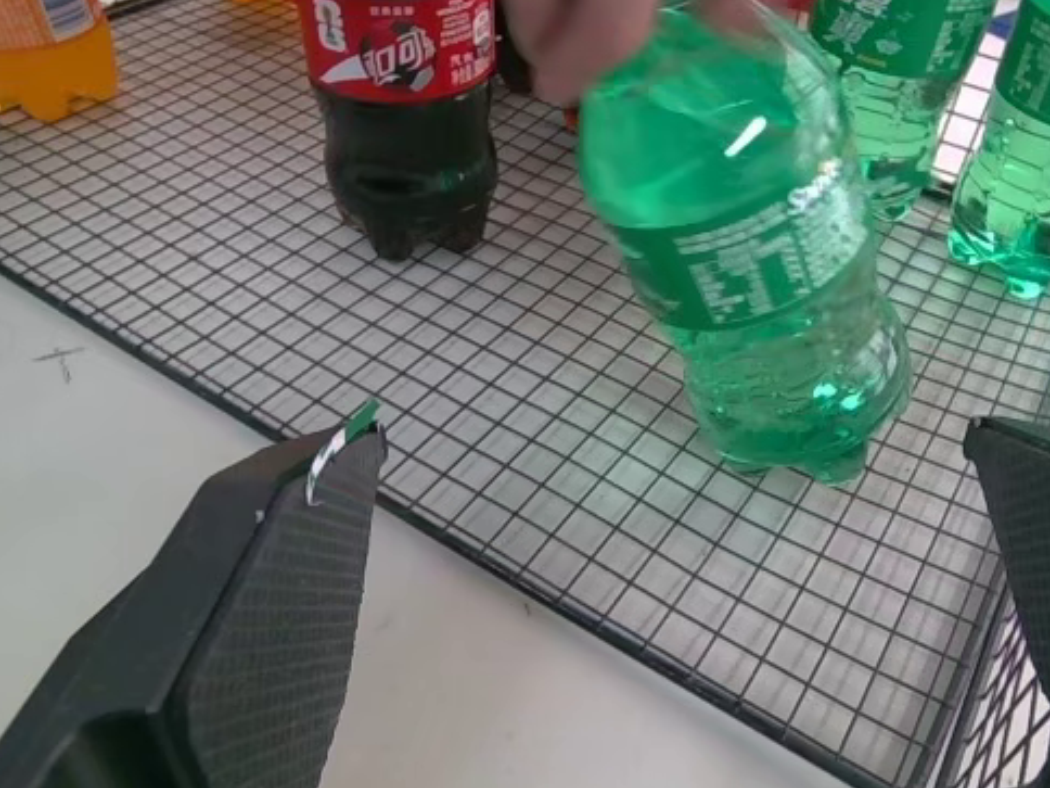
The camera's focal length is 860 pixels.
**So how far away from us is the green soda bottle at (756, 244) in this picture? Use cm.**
around 18.3 centimeters

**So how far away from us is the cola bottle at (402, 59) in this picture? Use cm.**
around 26.6 centimeters

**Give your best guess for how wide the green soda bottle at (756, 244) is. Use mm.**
around 56 millimeters

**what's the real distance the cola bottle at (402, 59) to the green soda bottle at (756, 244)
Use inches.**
around 5.7 inches

